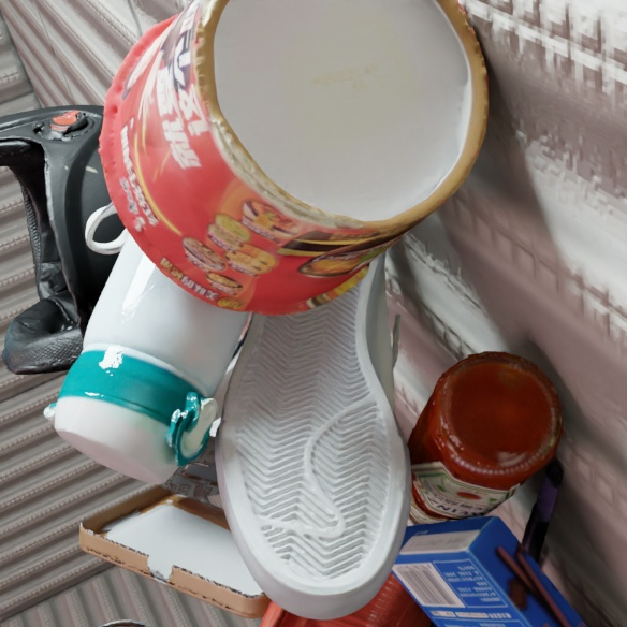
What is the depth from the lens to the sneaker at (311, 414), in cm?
49.5
